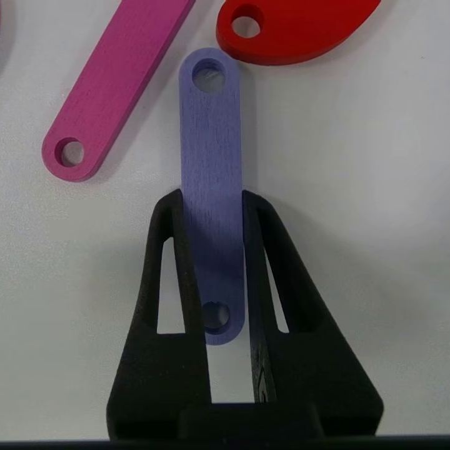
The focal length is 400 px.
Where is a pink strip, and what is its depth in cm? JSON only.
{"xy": [117, 82], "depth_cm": 11.9}
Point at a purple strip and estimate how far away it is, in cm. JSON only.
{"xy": [210, 157], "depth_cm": 11.8}
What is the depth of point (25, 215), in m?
0.124
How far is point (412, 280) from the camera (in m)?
0.115
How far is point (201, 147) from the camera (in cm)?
11.8
